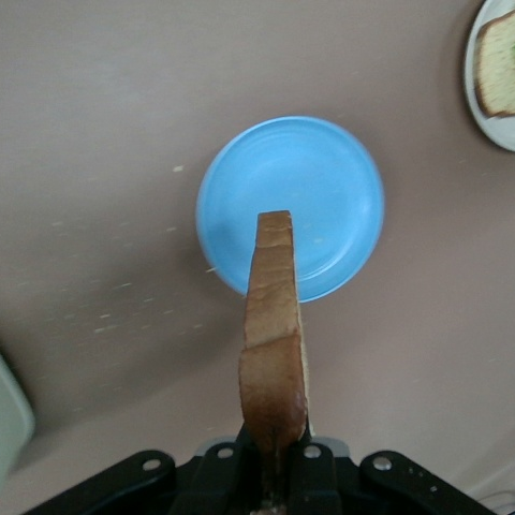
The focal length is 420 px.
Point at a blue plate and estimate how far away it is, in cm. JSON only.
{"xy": [299, 165], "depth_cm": 44.4}
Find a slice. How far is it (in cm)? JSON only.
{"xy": [505, 91], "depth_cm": 47.5}
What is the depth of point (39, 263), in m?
0.40
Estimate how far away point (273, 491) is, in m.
0.12
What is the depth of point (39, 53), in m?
0.35
